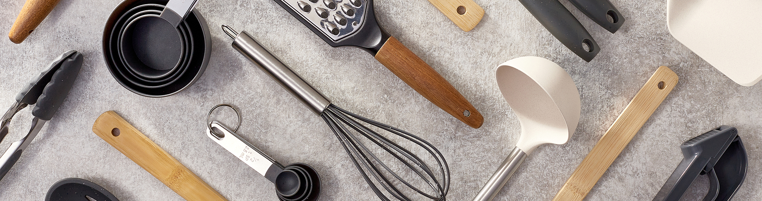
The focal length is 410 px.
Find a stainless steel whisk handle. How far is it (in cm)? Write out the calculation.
Position in the image: (278, 70)
Edge pixels: (222, 25), (325, 109)
Span in pixels = √((325 − 222)² + (109 − 25)²) = 133 px
Physical span ≈ 12.0 cm
Depth = focal length × physical span ÷ span in pixels = 410 × 12.0 ÷ 133 = 37.0 cm
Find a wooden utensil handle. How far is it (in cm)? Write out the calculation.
Position in the image: (426, 82)
Edge pixels: (382, 46), (481, 125)
Span in pixels = √((481 − 382)² + (125 − 46)²) = 127 px
Physical span ≈ 11.8 cm
Depth = focal length × physical span ÷ span in pixels = 410 × 11.8 ÷ 127 = 38.1 cm
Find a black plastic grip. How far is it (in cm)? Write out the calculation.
Position in the image: (58, 87)
Edge pixels: (39, 118), (80, 53)
Span in pixels = √((80 − 39)² + (118 − 53)²) = 77 px
Physical span ≈ 7.2 cm
Depth = focal length × physical span ÷ span in pixels = 410 × 7.2 ÷ 77 = 38.3 cm
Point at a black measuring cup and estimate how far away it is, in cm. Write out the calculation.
Position in the image: (133, 58)
Edge pixels: (117, 21), (177, 79)
Span in pixels = √((177 − 117)² + (79 − 21)²) = 83 px
Physical span ≈ 7.7 cm
Depth = focal length × physical span ÷ span in pixels = 410 × 7.7 ÷ 83 = 38.0 cm
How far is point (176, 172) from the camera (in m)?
0.41
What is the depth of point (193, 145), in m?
0.42
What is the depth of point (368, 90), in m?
0.41
